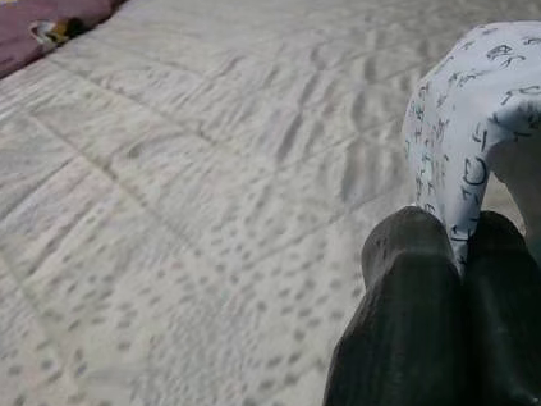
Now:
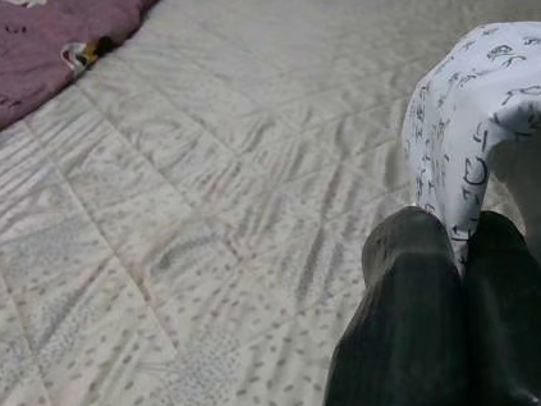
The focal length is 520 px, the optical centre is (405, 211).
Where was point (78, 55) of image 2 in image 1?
[47, 33]
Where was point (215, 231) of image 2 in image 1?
[188, 127]
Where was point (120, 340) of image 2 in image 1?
[83, 208]
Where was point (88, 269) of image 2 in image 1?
[51, 167]
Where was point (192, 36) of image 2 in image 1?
[164, 15]
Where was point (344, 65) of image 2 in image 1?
[317, 16]
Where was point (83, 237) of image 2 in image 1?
[47, 147]
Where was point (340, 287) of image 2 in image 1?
[322, 148]
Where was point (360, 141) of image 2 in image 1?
[336, 58]
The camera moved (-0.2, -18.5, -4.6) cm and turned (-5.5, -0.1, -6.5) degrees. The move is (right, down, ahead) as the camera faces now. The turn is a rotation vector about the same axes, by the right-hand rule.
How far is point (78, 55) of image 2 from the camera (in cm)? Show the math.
Match in image 1: (47, 33)
Lens distortion: small
Corrected for the turn = (47, 33) rotated by (5.5, 0.1, 6.5) degrees = (59, -66)
Shift in y = -66 - 55 = -121 px
Pixels from centre = -66 - 211 = -277 px
Depth = (focal length * move down - pixels from centre * move ahead) / shift = (520 * (-18.5) - (-277) * (-4.6)) / (-121) = (-9620 - 1274.2) / (-121) = -10894.2 / (-121) = 90.0 cm
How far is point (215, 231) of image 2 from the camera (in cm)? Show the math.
Match in image 1: (188, 127)
Lens distortion: small
Corrected for the turn = (188, 127) rotated by (5.5, 0.1, 6.5) degrees = (198, 50)
Shift in y = 50 - 231 = -181 px
Pixels from centre = 50 - 211 = -161 px
Depth = (focal length * move down - pixels from centre * move ahead) / shift = (520 * (-18.5) - (-161) * (-4.6)) / (-181) = (-9620 - 740.6) / (-181) = -10360.6 / (-181) = 57.2 cm
